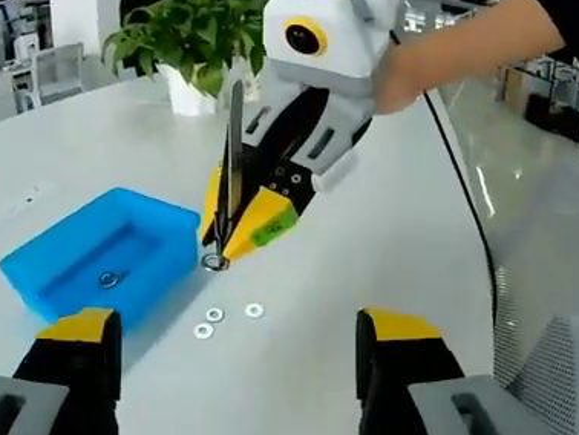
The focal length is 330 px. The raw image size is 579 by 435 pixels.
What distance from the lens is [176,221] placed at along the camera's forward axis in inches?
11.93

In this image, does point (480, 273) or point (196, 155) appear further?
point (196, 155)

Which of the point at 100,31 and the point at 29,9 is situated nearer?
the point at 100,31

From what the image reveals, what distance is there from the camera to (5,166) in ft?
1.434

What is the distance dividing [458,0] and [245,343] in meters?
6.596

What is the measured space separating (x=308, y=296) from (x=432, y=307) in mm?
122

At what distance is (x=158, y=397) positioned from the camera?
0.191 m

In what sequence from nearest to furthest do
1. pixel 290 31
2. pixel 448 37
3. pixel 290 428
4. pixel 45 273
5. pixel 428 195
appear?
pixel 290 31 → pixel 290 428 → pixel 448 37 → pixel 45 273 → pixel 428 195

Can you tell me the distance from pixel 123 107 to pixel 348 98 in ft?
2.550

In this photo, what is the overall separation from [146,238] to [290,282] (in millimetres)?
165

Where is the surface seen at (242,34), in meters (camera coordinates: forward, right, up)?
(0.572, -0.085, 0.367)

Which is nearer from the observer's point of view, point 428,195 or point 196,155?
point 428,195

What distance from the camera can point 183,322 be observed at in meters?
0.252

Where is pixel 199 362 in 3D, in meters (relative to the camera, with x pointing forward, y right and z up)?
(0.223, -0.063, -0.113)

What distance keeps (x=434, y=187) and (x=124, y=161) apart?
1.674 ft

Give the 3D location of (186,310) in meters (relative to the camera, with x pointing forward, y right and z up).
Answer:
(0.264, -0.087, -0.083)

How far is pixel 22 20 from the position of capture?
10.594ft

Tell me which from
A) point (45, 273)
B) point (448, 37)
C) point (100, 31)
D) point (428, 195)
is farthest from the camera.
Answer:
point (100, 31)

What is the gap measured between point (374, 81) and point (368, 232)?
0.219 meters

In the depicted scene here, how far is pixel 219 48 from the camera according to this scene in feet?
1.886

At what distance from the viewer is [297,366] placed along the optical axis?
9.05 inches

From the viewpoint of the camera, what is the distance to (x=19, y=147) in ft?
1.681

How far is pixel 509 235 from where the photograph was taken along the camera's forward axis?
0.345 metres
